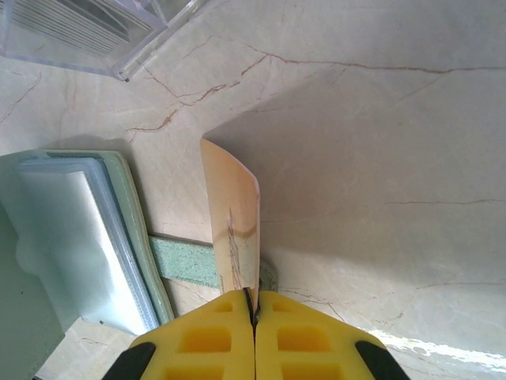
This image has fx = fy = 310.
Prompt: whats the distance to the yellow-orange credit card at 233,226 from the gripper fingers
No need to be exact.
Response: 0.03 m

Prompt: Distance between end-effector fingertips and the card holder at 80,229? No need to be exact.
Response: 0.10 m

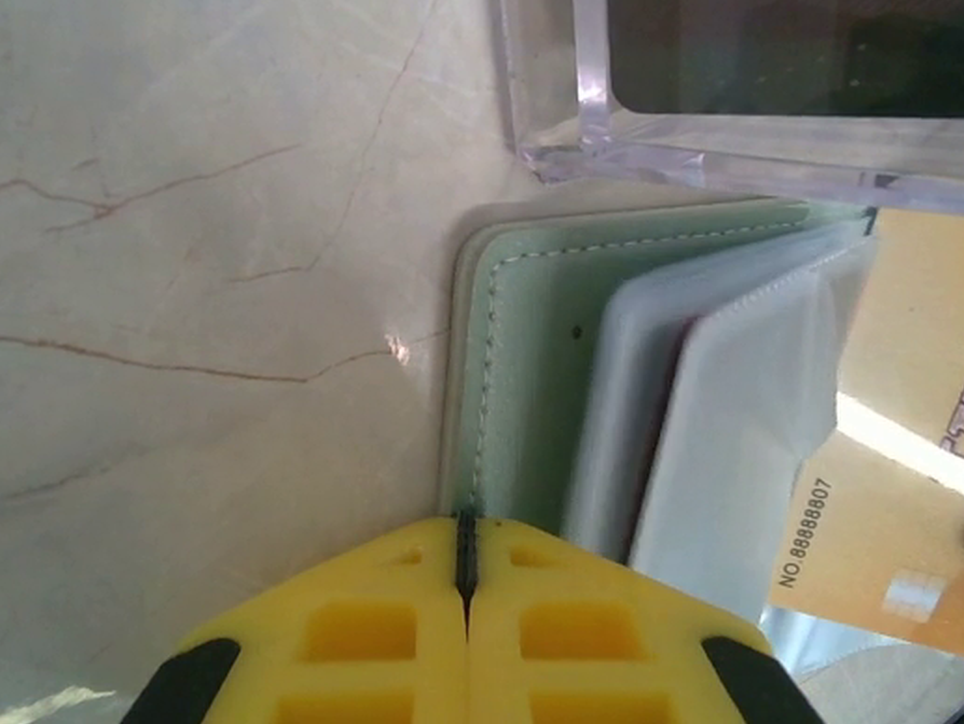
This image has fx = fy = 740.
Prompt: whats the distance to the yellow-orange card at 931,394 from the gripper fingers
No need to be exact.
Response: 0.08 m

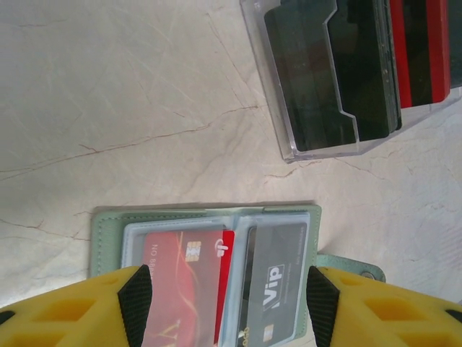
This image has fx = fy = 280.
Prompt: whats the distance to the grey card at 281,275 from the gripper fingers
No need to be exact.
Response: 0.11 m

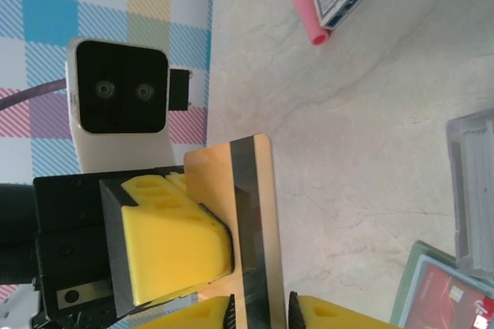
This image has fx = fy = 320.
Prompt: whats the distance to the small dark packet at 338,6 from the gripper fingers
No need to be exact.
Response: 0.34 m

